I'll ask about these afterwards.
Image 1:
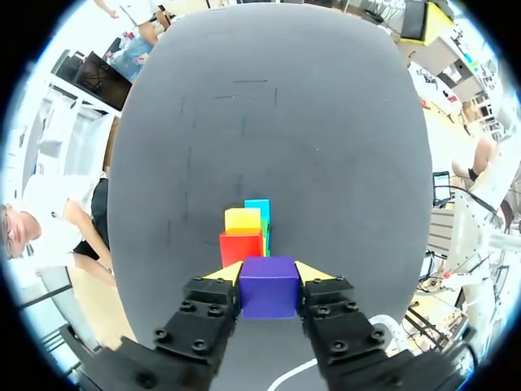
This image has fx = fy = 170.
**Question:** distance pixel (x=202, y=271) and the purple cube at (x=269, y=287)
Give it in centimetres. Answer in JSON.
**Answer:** {"result_cm": 19.9}

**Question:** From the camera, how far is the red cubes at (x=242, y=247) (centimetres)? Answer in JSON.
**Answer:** {"result_cm": 12.4}

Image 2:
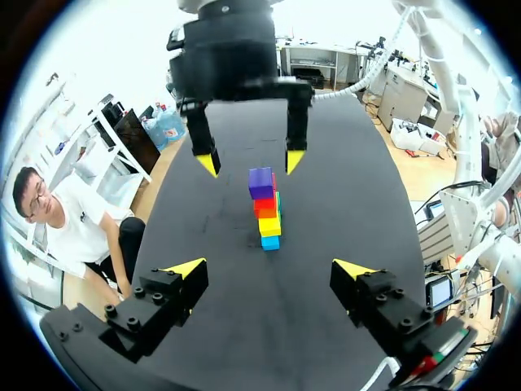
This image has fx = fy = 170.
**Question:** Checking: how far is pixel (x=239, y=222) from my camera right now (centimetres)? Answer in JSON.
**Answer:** {"result_cm": 35.2}

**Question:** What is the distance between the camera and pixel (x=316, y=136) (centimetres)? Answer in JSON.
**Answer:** {"result_cm": 47.1}

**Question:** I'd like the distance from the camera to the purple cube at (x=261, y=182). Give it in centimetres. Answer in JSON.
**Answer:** {"result_cm": 22.1}

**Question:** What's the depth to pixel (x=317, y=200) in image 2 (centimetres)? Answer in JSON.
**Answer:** {"result_cm": 36.2}

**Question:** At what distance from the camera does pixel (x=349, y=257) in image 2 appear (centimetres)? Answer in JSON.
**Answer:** {"result_cm": 29.0}

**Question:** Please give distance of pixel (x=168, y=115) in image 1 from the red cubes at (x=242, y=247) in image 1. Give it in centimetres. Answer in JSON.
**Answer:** {"result_cm": 27.3}

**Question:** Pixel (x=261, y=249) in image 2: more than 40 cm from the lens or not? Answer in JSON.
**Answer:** {"result": false}

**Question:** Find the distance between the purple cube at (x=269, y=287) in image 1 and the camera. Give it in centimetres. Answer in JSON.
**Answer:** {"result_cm": 8.6}

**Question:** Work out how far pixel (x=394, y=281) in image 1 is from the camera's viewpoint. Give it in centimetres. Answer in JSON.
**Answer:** {"result_cm": 23.4}

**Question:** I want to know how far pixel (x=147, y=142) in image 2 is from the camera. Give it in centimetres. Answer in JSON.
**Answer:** {"result_cm": 151.6}

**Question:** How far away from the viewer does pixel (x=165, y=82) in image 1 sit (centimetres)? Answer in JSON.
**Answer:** {"result_cm": 24.5}

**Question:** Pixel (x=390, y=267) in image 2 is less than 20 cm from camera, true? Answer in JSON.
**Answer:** {"result": false}

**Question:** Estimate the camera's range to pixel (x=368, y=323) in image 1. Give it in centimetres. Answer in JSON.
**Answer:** {"result_cm": 4.6}

